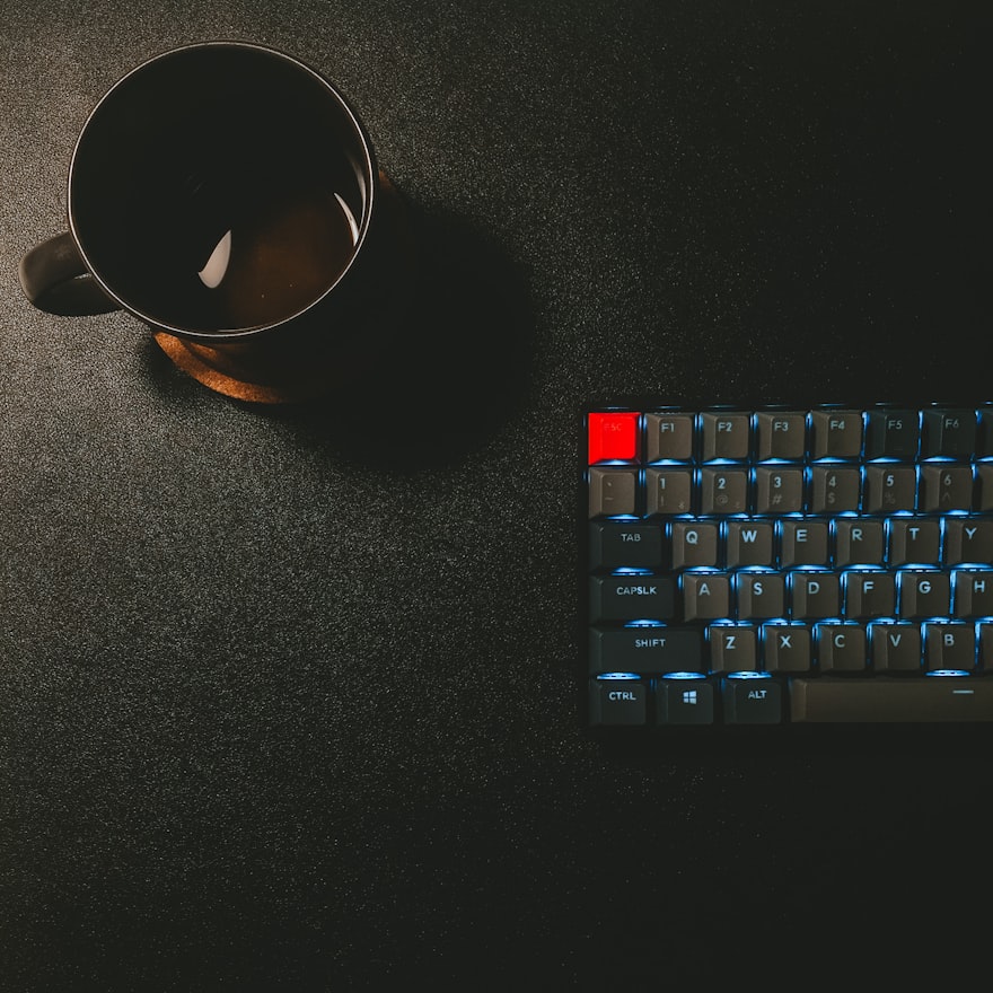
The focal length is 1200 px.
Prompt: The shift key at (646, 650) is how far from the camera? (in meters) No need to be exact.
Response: 0.42 meters.

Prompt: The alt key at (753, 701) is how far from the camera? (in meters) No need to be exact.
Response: 0.41 meters.

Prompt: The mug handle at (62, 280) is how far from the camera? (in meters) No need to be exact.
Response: 0.38 meters.

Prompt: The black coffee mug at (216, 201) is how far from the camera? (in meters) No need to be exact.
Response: 0.42 meters.

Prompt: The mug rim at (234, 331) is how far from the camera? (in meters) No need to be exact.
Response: 0.37 meters.

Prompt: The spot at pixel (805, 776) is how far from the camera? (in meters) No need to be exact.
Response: 0.44 meters.

